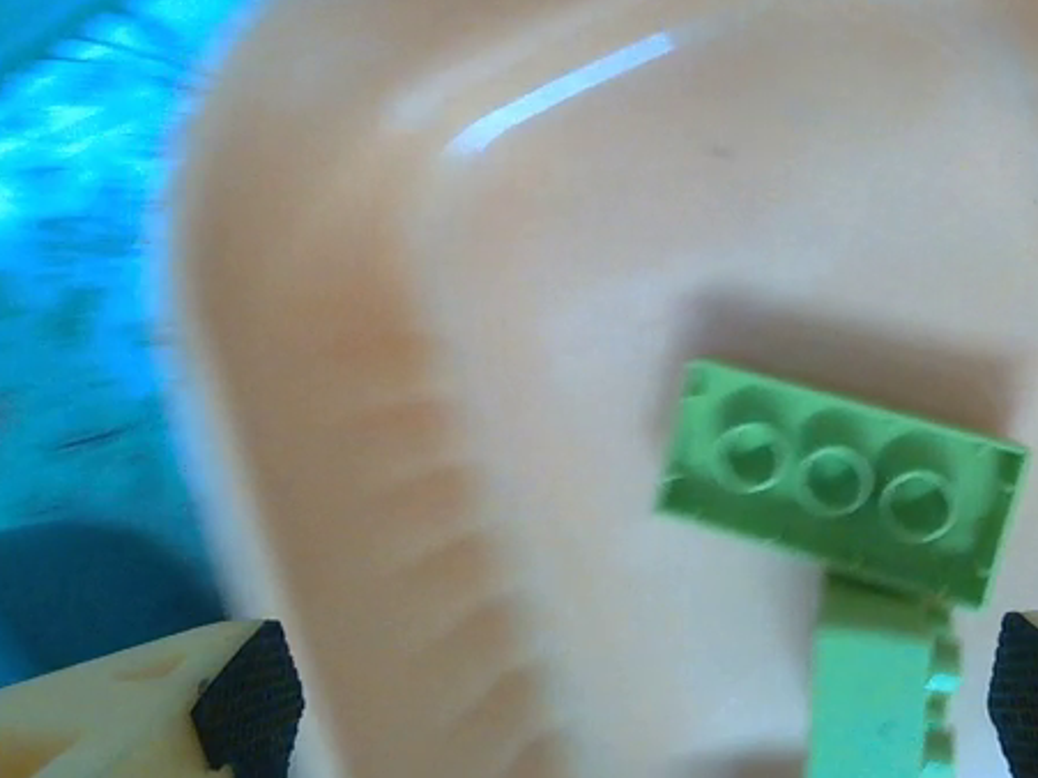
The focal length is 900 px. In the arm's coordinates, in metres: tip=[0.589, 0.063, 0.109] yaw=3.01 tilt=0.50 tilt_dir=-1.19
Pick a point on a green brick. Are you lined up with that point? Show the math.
Green brick: pixel (887, 496)
Spot straight below the gripper: (752, 498)
Gap right in the picture ≈ 0.025 m
Gap up in the picture ≈ 0.001 m
Picture right, in the arm's axes = (cos(yaw), sin(yaw)) = (cos(3.01), sin(3.01)) = (-0.991, 0.131)
Picture up, in the arm's axes = (-sin(yaw), cos(yaw)) = (-0.131, -0.991)
Move = gap right × picture right + gap up × picture up = 0.025 × (-0.991, 0.131) + 0.001 × (-0.131, -0.991) = (-0.025, 0.002) m
Goal = tip + move = (0.589, 0.063) + (-0.025, 0.002) = (0.564, 0.065) m
Length of the move = √((-0.025)² + 0.002²) = 0.025 m
Lined up (within 0.02 m)? 0.025 ≥ 0.02, so no
